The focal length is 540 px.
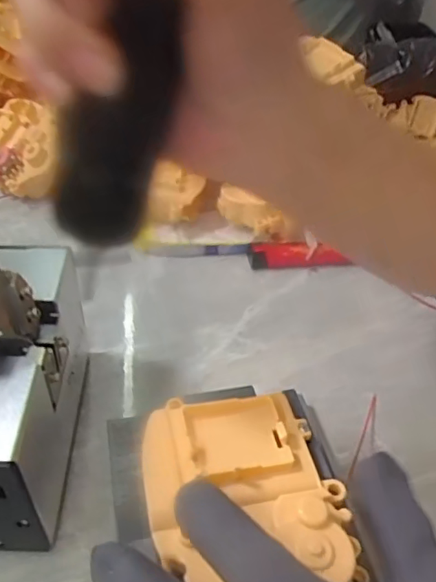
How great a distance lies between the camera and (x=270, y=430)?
0.225m

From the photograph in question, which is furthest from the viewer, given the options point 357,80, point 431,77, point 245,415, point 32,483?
point 431,77

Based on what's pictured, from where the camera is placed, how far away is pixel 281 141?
0.179 metres

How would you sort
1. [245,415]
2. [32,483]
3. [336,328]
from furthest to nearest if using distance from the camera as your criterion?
[336,328] → [32,483] → [245,415]

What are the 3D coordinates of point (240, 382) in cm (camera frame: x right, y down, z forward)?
(1.3, 5.5, 32.1)

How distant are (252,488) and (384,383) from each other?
5.67 inches

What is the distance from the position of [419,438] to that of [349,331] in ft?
0.270

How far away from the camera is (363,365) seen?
331mm

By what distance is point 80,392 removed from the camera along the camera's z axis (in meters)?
0.306

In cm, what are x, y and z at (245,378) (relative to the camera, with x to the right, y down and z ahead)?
(1.6, 5.3, 32.4)

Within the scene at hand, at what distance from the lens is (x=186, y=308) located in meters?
0.360

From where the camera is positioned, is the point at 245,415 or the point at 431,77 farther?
the point at 431,77

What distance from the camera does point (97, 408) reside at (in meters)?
0.298

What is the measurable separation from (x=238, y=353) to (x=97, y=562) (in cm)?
17.7

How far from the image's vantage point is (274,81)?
156 mm

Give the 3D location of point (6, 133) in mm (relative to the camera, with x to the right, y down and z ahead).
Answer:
(-177, -131, 451)

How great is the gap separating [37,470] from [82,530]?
40 mm

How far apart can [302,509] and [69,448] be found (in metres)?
0.141

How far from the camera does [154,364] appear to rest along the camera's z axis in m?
0.322

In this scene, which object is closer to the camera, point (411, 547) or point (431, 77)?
point (411, 547)

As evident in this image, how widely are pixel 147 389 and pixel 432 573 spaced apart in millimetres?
174

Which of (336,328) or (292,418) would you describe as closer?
(292,418)

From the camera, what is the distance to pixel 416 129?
97.4 cm
